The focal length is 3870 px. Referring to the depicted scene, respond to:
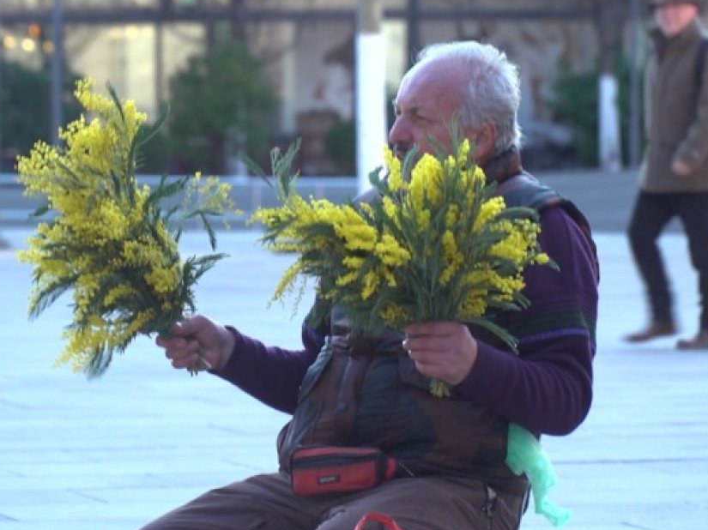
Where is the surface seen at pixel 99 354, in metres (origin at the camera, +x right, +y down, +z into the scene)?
(-0.49, 0.17, 7.49)

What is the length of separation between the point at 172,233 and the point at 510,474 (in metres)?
0.82

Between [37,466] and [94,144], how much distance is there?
5966mm

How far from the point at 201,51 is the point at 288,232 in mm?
64309

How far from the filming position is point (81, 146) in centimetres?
749

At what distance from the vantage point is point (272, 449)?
1393 centimetres

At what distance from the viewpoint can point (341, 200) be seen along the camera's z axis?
7074 mm

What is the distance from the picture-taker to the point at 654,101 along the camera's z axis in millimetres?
19657

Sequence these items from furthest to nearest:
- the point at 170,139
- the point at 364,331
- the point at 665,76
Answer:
1. the point at 170,139
2. the point at 665,76
3. the point at 364,331

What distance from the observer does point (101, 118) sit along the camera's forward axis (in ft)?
24.8

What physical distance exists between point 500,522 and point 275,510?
527 millimetres

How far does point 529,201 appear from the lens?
762 cm

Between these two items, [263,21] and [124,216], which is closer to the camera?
[124,216]

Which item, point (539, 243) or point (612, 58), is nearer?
point (539, 243)

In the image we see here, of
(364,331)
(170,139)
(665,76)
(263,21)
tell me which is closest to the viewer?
(364,331)

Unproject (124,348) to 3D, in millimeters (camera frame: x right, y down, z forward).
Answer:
(-449, 163, 7562)

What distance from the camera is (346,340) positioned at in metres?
7.82

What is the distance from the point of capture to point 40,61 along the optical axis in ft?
236

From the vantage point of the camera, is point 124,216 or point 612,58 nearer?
point 124,216

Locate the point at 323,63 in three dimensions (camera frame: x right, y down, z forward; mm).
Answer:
(-577, -3884, 74434)

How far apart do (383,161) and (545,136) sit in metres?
66.5

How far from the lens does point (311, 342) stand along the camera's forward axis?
27.9ft

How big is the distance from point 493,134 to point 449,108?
0.12 meters
